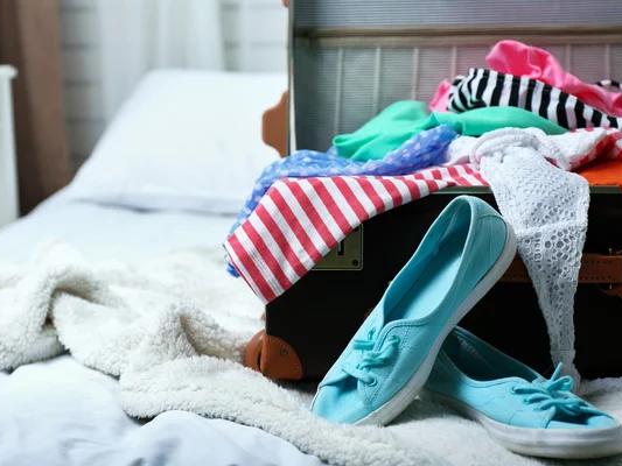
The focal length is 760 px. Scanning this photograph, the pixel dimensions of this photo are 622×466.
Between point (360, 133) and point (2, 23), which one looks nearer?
point (360, 133)

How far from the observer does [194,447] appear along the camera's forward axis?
0.64m

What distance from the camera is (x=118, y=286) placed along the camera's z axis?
1148mm

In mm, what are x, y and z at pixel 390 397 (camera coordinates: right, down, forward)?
(77, 159, 735)

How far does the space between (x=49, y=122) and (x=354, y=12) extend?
1209 mm

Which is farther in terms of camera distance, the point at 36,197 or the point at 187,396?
the point at 36,197

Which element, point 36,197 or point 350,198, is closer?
point 350,198

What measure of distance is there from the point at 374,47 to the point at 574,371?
30.6 inches

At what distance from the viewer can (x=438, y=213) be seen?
2.78 feet

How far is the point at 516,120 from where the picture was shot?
3.36ft

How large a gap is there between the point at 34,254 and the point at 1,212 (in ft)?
2.45

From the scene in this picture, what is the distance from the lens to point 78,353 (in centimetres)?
89

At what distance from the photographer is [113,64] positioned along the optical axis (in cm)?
231

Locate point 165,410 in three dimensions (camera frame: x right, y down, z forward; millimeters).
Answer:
(-140, 171, 736)

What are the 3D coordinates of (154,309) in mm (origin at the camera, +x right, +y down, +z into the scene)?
(-218, 107, 1068)

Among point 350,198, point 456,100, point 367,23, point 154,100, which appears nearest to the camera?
point 350,198

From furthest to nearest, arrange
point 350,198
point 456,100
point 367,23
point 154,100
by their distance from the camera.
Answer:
point 154,100
point 367,23
point 456,100
point 350,198

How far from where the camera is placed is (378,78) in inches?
55.8

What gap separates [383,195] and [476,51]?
26.0 inches

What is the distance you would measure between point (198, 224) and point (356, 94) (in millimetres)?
485

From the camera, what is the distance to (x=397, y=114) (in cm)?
123

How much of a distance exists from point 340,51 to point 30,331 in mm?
777

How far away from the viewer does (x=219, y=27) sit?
2205mm
